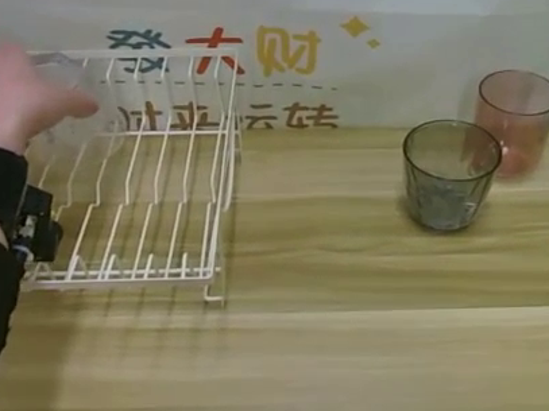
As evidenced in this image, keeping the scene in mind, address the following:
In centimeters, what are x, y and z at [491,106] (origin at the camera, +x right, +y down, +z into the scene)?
(20.2, -10.2, 62.6)

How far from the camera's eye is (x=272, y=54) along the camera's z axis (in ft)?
2.171

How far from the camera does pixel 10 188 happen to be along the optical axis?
1.418ft

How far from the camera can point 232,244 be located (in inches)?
25.16

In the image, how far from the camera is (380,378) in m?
0.534

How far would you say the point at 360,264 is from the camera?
0.611m

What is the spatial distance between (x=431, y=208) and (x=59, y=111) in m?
0.319

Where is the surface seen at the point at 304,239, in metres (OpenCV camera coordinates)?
(0.028, 0.032, 0.637)

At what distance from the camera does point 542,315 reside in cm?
56.3

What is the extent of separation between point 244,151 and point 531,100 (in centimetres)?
29.4

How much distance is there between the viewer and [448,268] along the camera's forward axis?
23.76 inches

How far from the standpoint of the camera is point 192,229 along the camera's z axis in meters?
0.642

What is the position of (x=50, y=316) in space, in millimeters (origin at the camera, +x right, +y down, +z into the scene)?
(-179, 96, 602)

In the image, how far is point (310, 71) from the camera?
0.672m
